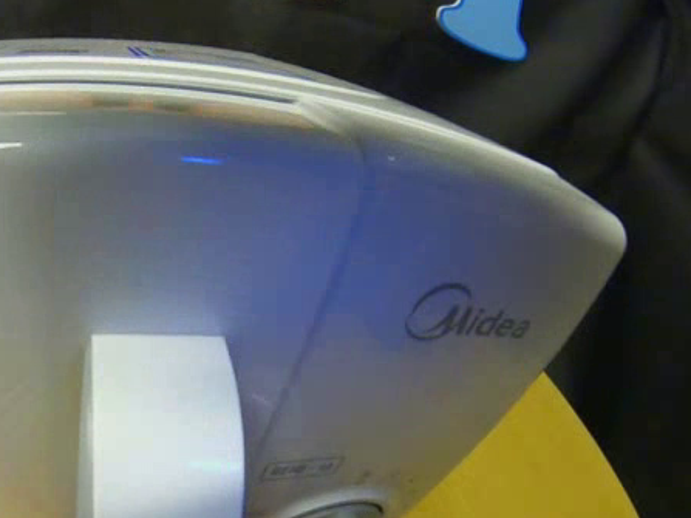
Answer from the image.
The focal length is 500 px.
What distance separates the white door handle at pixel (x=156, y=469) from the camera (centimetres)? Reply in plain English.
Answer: About 5.3 cm.
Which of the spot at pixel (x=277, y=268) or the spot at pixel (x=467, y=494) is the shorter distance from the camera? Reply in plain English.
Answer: That would be the spot at pixel (x=277, y=268).
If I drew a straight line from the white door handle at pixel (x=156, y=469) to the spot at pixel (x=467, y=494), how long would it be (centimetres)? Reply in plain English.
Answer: Just about 36.0 cm.
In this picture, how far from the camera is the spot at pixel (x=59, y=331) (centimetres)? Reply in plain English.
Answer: 6.1 cm, roughly.
